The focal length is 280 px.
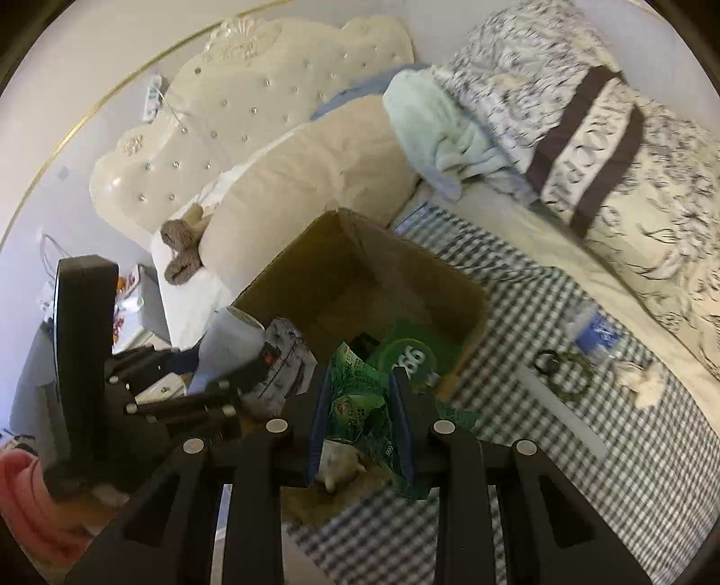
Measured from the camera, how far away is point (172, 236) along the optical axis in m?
0.518

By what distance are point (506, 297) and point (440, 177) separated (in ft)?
0.850

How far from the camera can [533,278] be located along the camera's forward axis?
36.9cm

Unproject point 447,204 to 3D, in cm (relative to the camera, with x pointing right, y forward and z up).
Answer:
(17.2, 50.8, 19.5)

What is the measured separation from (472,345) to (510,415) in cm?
15.8

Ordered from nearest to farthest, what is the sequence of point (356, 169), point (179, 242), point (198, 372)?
point (198, 372), point (356, 169), point (179, 242)

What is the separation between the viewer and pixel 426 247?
1.506 feet

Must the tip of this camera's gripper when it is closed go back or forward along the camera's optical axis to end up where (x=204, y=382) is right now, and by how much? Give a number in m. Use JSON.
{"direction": "forward", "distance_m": 0.051}

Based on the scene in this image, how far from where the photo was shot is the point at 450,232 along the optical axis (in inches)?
17.99

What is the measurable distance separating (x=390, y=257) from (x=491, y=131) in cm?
29.8

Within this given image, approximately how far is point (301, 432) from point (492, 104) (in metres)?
0.507

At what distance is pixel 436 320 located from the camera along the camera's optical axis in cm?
34.9

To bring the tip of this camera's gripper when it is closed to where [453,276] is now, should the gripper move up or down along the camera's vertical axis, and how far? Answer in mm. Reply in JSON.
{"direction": "up", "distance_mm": 61}

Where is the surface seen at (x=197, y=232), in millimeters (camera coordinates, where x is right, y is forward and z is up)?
(-383, 560, 163)

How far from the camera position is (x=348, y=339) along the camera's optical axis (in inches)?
15.52

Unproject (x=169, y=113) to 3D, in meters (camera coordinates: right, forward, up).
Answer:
(-0.669, 0.627, 0.664)

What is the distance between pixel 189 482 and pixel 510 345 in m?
0.383

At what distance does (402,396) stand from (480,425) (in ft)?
0.890

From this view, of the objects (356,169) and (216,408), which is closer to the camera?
(216,408)

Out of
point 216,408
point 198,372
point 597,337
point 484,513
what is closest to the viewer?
point 484,513

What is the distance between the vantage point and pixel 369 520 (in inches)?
10.26

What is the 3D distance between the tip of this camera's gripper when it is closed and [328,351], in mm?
269

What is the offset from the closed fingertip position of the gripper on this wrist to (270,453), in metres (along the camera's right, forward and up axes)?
(-0.025, -0.065, -0.004)

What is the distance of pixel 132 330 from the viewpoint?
741mm

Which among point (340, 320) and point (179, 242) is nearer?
point (340, 320)

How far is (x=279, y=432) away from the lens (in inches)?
2.82

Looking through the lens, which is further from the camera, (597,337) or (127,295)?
(127,295)
